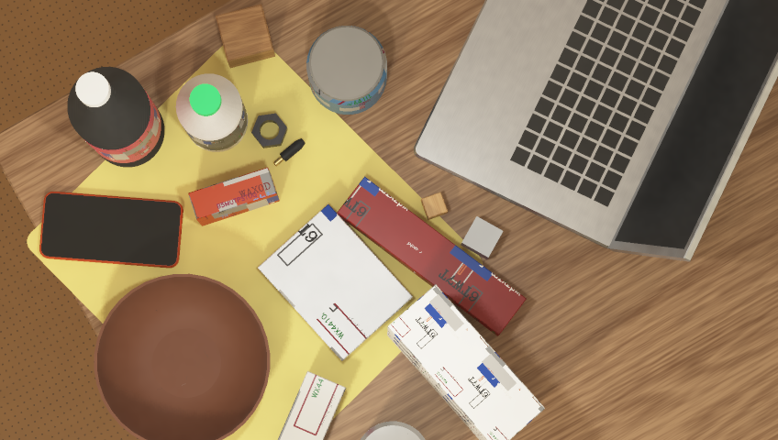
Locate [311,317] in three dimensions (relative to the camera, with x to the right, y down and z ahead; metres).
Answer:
(-0.079, 0.099, 2.368)

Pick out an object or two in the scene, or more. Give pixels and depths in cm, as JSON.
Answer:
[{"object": "bowl", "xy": [182, 359], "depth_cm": 238.7}, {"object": "cube", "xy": [434, 205], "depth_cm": 238.4}]

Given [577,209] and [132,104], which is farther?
[577,209]

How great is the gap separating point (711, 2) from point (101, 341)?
0.71 meters

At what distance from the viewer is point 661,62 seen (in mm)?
2408

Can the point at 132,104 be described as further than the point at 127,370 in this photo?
No

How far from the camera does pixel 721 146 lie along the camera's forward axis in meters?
2.23

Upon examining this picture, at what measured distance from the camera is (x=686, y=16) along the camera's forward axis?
2.41 m

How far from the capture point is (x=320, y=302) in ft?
7.77

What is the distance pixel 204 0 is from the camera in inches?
123.34

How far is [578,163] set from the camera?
239.8 cm

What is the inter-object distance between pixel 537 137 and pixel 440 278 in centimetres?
17.9

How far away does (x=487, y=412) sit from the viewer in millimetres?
2180

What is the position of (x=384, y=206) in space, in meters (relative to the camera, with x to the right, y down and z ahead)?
(-0.004, -0.013, 2.368)

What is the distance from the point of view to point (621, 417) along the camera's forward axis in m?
2.39

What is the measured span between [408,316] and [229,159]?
326 millimetres

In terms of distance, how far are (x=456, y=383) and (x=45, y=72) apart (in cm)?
113.2

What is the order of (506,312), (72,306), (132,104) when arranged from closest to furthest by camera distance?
(132,104) < (506,312) < (72,306)
